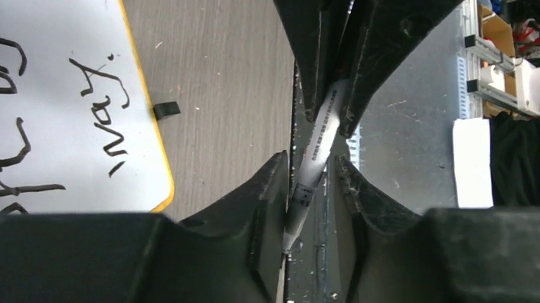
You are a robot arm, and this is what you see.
Q1. Check whether the whiteboard near (70,92) lies right of the TCP. Return a boolean.
A1. False

Q2. Distance the end effector must still advance to draw level with the whiteboard near (70,92)? Answer in cm.
A2. Around 6.5 cm forward.

Q3. How much more forward travel do the fingers need to be level with the white marker near (327,122)? Answer in cm.
A3. Close to 0.6 cm.

Q4. what sideways move puts the gripper in line with the white marker near (327,122)? Answer in cm.
A4. Probably 0.8 cm to the right.

